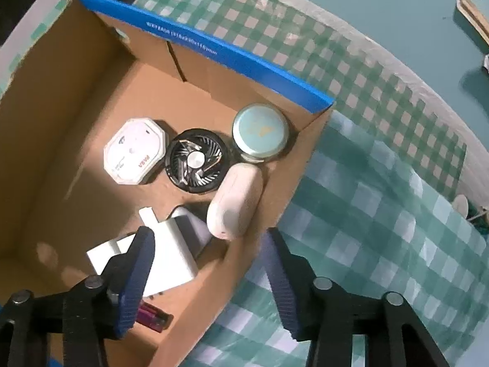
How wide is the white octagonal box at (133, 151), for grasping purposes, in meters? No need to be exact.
~0.07 m
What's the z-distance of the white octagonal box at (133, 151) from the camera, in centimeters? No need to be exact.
~24 cm
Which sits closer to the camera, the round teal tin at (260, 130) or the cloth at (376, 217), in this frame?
the round teal tin
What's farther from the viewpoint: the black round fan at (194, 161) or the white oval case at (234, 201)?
the black round fan
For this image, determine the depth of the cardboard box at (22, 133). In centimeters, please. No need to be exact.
~20 cm
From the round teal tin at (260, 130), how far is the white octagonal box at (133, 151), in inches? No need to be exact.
~5 in
